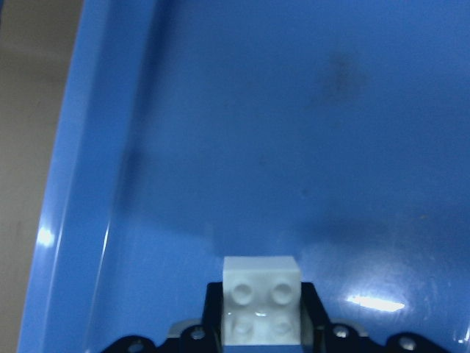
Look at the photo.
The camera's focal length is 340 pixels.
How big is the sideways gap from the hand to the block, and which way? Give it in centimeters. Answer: left: 0.2
